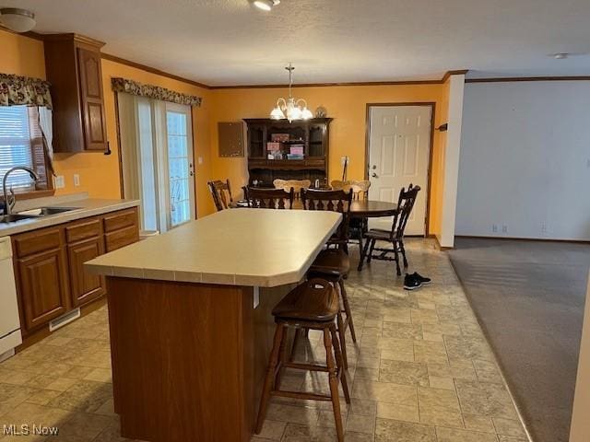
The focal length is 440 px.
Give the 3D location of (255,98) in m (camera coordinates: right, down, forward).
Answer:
(-0.60, -1.87, 6.67)

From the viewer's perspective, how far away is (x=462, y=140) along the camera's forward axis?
6312 mm

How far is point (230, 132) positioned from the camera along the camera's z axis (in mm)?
6789

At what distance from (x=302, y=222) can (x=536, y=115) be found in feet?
16.2

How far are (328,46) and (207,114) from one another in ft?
10.5

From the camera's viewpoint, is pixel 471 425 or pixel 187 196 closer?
pixel 471 425

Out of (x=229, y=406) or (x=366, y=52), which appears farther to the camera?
(x=366, y=52)

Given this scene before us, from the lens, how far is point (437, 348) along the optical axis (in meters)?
2.97

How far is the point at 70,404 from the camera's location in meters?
2.30

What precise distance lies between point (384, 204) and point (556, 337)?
2176 mm

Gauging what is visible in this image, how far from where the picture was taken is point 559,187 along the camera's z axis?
620 cm

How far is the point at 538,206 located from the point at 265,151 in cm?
408

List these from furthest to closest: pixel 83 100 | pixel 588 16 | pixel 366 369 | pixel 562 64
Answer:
1. pixel 562 64
2. pixel 83 100
3. pixel 588 16
4. pixel 366 369

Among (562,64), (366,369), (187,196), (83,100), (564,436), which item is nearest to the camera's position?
(564,436)

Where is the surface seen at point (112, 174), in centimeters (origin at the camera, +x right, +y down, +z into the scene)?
(-190, -48, 452)

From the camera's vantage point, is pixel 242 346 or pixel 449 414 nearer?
pixel 242 346

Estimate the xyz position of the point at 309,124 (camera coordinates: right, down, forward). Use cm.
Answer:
(21, -143, 645)

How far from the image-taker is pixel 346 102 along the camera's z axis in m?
6.41

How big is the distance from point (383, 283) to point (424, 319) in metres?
0.94

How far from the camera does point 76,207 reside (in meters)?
3.60

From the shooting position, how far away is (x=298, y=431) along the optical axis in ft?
6.86

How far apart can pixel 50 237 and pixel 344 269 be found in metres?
2.06

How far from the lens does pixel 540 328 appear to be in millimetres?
3344
